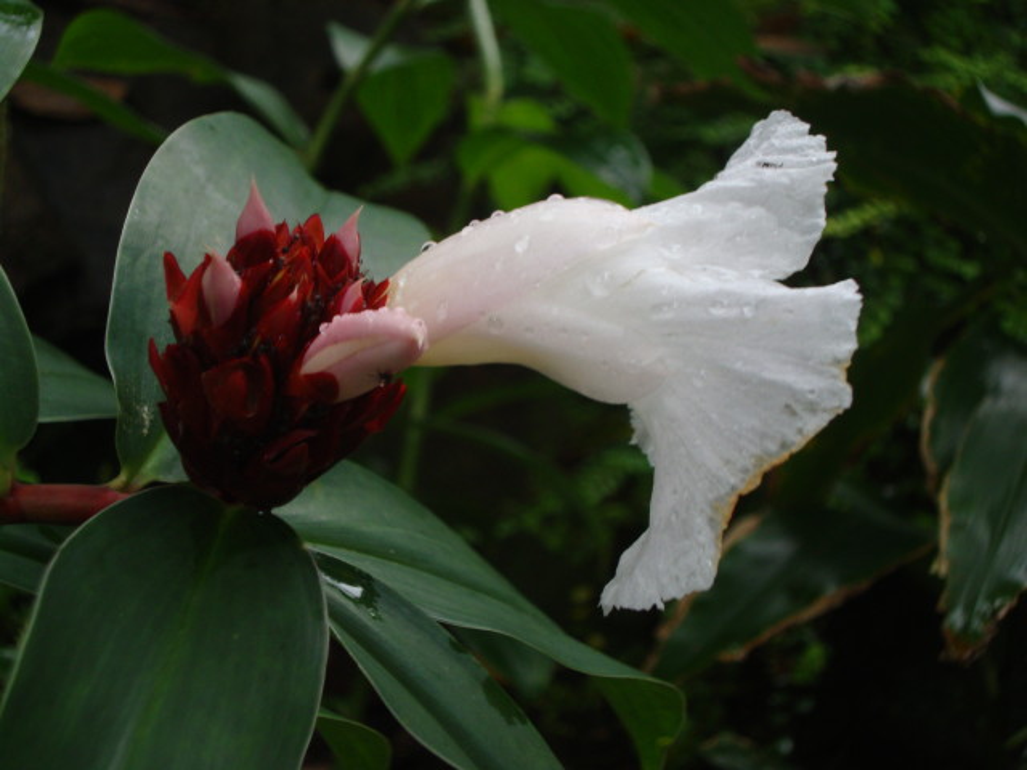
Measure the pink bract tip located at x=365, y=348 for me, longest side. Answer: About 0.9 inches.
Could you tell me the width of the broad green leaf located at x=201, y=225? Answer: About 2.9 inches.
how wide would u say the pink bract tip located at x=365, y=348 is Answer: About 0.5 inches.
